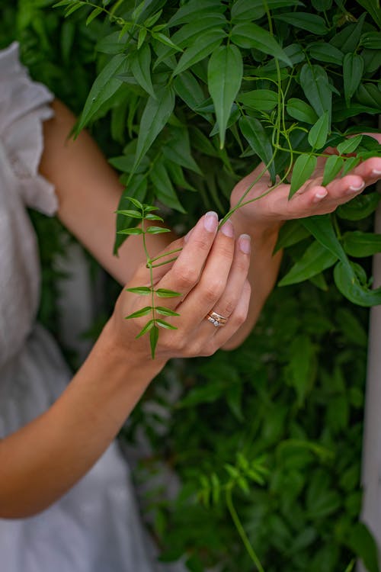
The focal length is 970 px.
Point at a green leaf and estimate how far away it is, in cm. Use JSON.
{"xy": [224, 83], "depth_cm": 78.3}
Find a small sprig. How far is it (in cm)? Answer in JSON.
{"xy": [150, 264], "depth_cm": 89.9}
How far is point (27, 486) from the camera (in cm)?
121.8
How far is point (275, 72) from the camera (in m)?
0.87
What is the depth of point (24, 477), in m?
1.21
